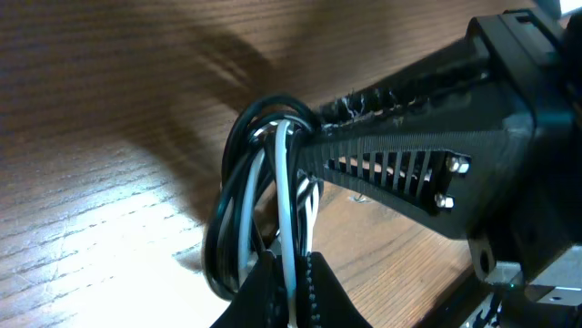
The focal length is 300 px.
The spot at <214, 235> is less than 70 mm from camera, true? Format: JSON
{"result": false}
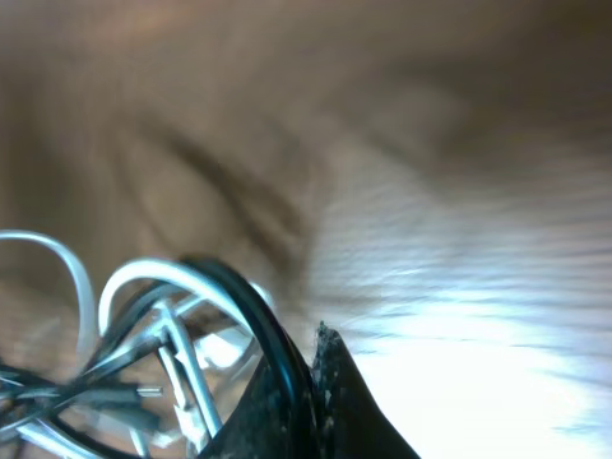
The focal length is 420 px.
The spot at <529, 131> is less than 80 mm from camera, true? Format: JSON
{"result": false}
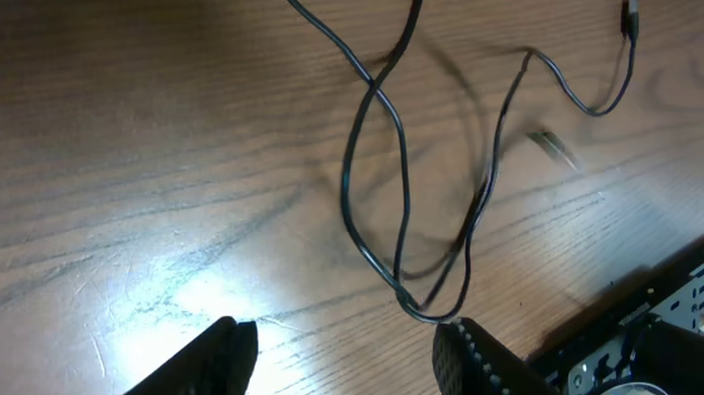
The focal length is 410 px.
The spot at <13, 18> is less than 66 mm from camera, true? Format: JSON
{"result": false}
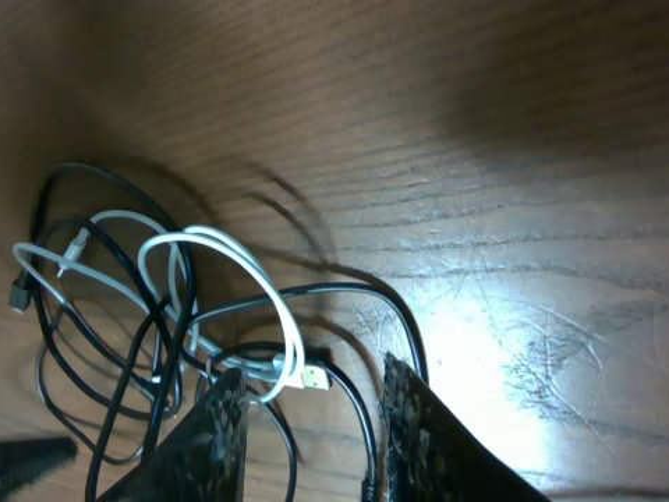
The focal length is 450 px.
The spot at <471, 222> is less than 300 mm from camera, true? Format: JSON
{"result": true}
